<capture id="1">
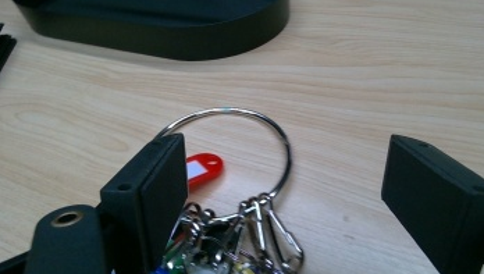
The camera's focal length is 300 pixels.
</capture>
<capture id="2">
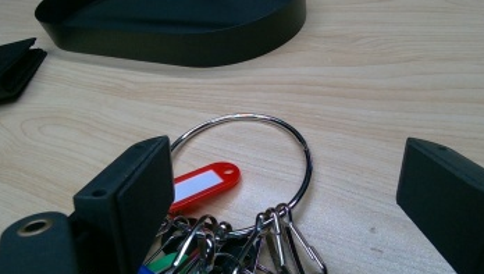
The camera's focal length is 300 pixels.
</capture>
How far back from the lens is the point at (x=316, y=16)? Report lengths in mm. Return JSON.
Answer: {"value_mm": 273}
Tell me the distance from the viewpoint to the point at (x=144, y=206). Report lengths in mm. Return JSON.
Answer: {"value_mm": 82}
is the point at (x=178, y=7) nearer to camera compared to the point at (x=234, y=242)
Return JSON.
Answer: {"value": false}
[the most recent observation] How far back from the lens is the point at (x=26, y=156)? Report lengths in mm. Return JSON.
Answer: {"value_mm": 211}
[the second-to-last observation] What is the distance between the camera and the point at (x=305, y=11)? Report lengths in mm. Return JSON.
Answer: {"value_mm": 289}
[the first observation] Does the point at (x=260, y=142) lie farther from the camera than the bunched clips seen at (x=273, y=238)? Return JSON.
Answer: {"value": true}
